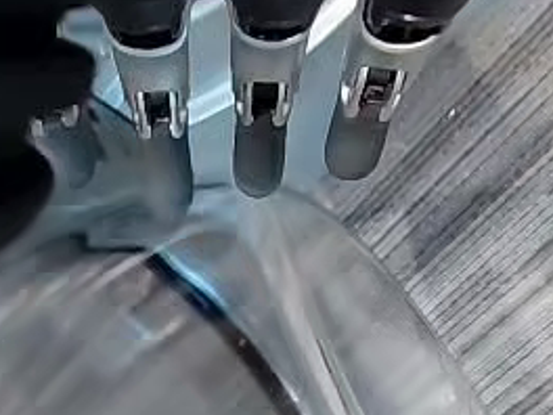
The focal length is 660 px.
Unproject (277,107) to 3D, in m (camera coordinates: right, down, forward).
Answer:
(0.000, -0.022, 0.163)

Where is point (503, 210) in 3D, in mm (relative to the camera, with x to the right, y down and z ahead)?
(191, 6, 597)

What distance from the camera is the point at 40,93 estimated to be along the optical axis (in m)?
0.06

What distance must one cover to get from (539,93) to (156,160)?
501 mm

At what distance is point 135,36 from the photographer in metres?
0.14

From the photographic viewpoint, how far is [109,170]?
0.628 ft

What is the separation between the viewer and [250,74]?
15.3 centimetres

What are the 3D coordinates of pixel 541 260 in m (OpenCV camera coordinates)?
(0.220, 0.048, 0.585)

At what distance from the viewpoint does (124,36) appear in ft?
0.45

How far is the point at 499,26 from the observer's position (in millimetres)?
608

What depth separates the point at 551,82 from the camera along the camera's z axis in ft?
1.95

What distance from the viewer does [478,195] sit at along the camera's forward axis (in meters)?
0.60

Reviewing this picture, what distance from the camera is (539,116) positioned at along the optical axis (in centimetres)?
59.4
